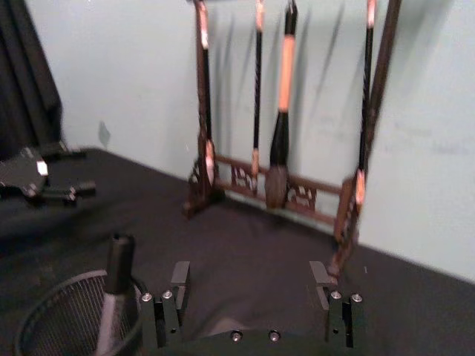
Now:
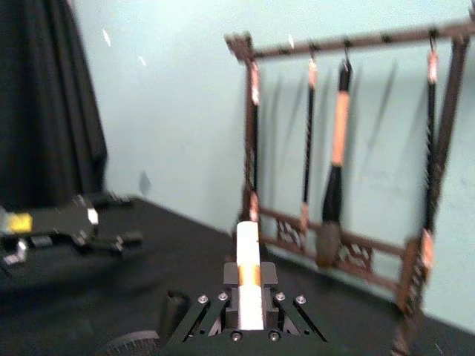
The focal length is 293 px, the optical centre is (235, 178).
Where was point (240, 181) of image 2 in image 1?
[196, 129]
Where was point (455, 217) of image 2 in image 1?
[387, 158]
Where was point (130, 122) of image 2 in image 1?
[80, 67]
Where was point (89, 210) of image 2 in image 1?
[38, 162]
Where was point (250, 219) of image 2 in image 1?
[206, 166]
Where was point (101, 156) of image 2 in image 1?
[54, 107]
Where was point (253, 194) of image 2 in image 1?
[208, 142]
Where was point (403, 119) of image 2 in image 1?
[347, 64]
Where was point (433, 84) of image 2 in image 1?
[371, 29]
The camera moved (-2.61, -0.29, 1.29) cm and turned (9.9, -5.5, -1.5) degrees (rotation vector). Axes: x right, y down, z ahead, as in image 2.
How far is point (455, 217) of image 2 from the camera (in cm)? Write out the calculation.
Same point in image 1: (387, 158)
Lens distortion: small
Corrected for the turn = (387, 158) rotated by (-9.9, 5.5, 1.5) degrees = (425, 214)
Parallax in x = 425 - 455 = -30 px
Pixels from centre = 425 - 235 = 190 px
Depth = (focal length * move right - pixels from centre * move ahead) / parallax = (293 * (-2.61) - 190 * 1.29) / (-30) = (-764.73 - 245.1) / (-30) = -1009.83 / (-30) = 33.7 cm
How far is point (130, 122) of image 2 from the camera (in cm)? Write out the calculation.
Same point in image 1: (80, 67)
Lens distortion: small
Corrected for the turn = (80, 67) rotated by (-9.9, 5.5, 1.5) degrees = (123, 122)
Parallax in x = 123 - 130 = -7 px, too small to triangulate
Estimated depth ~ 81.7 cm
